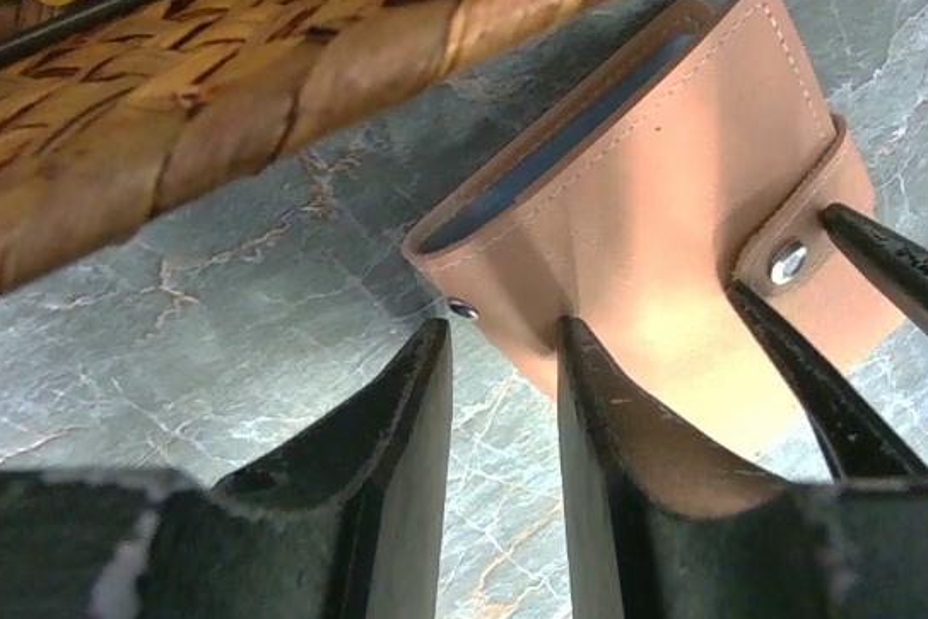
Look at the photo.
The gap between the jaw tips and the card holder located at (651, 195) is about 4.2 centimeters.
